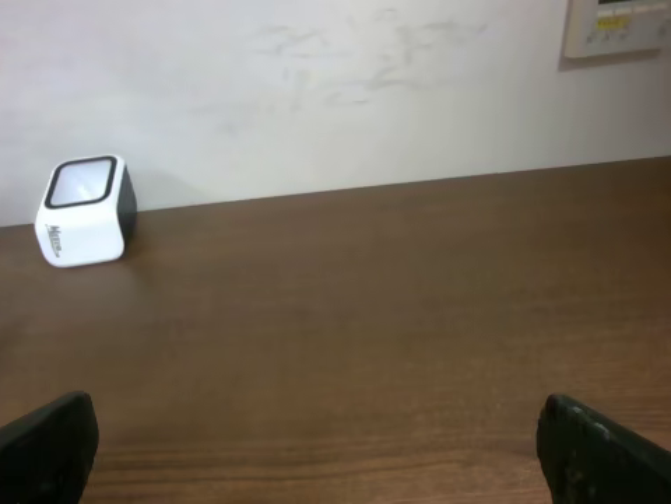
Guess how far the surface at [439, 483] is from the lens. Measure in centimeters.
25.6
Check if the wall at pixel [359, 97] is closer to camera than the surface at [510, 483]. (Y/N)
N
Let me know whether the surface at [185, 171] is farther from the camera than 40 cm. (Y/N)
Y
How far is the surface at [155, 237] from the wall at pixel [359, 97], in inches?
12.0
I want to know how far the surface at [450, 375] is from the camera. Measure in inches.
12.7
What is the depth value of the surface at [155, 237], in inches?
21.3
